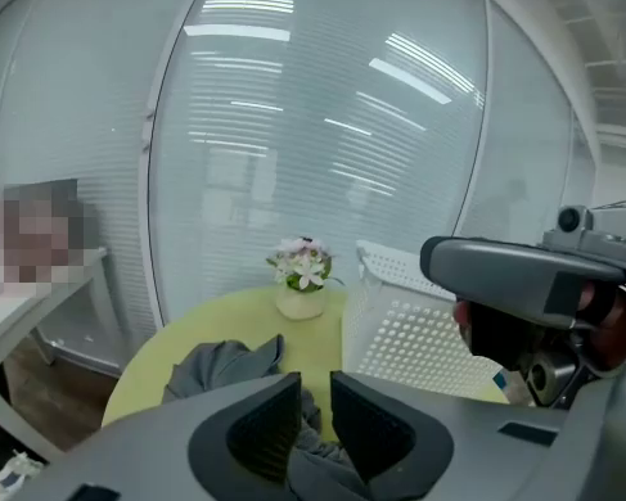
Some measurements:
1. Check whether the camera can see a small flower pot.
yes
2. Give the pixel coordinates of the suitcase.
No suitcase in view, so I can't say.
